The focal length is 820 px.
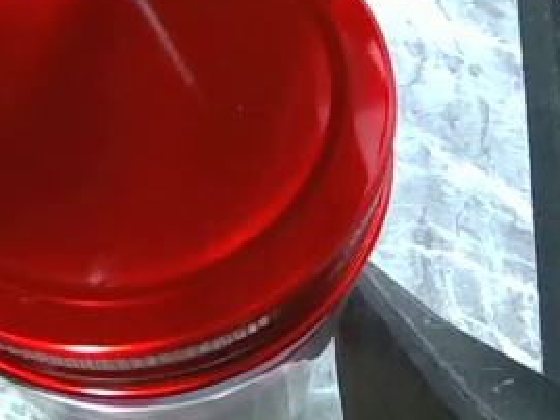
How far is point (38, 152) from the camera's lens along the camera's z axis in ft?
0.28

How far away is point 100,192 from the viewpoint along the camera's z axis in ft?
0.27

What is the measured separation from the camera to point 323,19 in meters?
0.09

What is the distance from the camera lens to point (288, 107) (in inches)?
3.46

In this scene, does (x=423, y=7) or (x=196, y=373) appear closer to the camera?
(x=196, y=373)

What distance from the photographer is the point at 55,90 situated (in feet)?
0.29

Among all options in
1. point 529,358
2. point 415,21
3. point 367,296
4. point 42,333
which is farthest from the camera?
point 415,21

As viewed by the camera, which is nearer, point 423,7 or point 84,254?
point 84,254

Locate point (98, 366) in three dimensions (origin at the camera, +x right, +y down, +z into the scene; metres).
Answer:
(-0.018, 0.016, 0.081)

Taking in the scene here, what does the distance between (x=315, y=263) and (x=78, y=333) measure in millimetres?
24

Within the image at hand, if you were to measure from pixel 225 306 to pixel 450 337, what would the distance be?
0.124 feet

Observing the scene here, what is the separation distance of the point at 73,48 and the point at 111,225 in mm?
23

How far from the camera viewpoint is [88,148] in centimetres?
8.5

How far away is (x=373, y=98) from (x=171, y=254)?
0.03 m

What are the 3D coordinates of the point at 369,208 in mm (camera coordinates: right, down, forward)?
(9, 0, 85)

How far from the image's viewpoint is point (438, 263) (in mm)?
214

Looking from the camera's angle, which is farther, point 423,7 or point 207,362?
point 423,7

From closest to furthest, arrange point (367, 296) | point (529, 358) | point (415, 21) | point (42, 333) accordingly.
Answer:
point (42, 333)
point (367, 296)
point (529, 358)
point (415, 21)

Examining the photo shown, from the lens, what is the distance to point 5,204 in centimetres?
8.2

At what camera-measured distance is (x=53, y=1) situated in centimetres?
9.3

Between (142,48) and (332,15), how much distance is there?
0.02 meters

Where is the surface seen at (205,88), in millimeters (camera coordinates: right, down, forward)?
(-8, -13, 88)
